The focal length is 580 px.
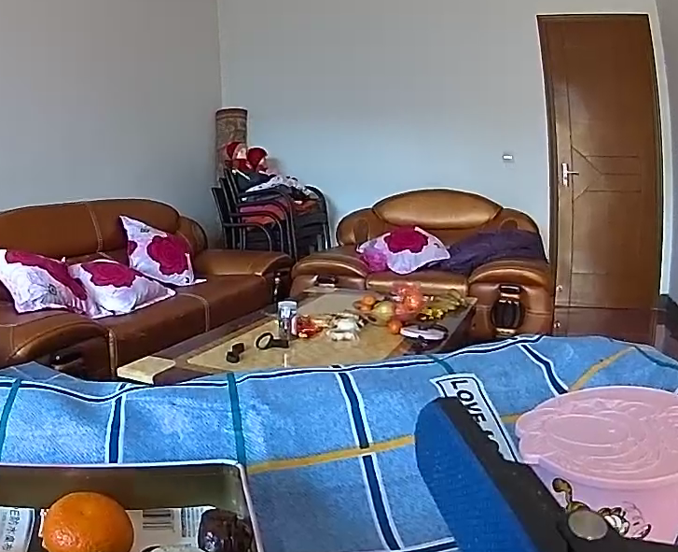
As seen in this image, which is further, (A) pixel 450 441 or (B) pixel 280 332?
(B) pixel 280 332

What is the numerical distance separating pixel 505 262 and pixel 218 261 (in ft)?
5.673

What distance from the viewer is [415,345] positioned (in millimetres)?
1759

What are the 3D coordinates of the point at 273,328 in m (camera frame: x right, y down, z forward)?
(-0.219, 0.177, 1.936)

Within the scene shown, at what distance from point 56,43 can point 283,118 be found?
1.998 m

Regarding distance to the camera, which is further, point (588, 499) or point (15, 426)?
point (15, 426)

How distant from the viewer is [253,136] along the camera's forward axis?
454.6 cm

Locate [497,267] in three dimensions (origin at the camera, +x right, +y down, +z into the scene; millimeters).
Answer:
(910, -38, 3188)

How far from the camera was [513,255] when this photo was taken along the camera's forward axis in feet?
10.919

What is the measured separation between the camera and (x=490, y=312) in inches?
121.64

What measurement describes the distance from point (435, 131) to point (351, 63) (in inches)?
33.03

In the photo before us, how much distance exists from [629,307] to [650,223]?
0.627m

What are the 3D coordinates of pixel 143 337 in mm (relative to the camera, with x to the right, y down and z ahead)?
(-797, 260, 2252)

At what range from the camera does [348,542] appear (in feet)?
0.981

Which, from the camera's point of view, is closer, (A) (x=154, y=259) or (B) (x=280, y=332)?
(B) (x=280, y=332)

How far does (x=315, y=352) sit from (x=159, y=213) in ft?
7.000

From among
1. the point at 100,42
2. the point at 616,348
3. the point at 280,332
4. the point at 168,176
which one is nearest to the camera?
the point at 616,348

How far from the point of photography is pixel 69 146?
9.913ft

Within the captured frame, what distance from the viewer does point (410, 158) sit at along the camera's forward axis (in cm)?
422.6

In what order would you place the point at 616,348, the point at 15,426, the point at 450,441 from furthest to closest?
the point at 616,348
the point at 15,426
the point at 450,441

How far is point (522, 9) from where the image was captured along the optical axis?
12.604 ft

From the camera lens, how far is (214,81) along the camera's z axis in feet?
14.640

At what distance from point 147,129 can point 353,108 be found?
5.189 ft
